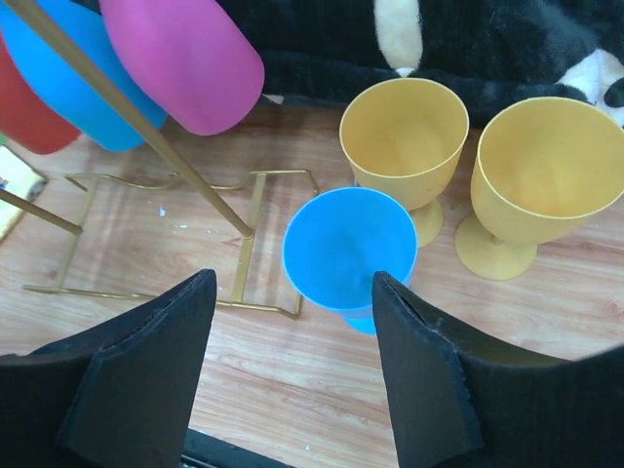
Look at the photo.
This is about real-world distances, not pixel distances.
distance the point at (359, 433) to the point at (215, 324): 7.3 inches.
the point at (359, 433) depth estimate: 13.6 inches.
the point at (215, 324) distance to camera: 16.5 inches.
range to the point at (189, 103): 10.0 inches.
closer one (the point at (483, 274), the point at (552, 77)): The point at (552, 77).
